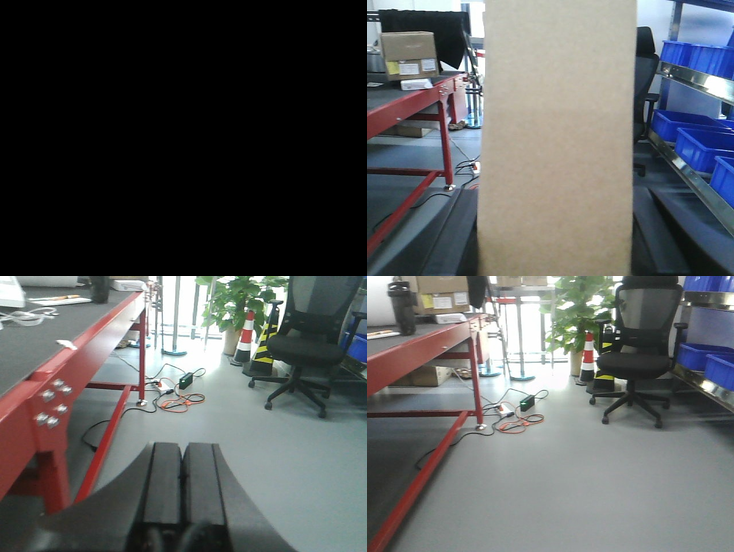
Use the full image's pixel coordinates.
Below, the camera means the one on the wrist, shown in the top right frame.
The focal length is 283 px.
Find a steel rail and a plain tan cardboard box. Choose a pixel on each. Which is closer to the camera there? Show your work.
Steel rail: pixel (679, 167), depth ~ 187.3 cm
Plain tan cardboard box: pixel (558, 138), depth ~ 8.0 cm
Compare the depths: 8.0 < 187.3
Closer to the camera: plain tan cardboard box
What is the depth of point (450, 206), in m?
0.087
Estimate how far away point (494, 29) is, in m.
0.080
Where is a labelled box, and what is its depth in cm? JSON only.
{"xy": [409, 54], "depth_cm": 165.8}
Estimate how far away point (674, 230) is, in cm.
7.8
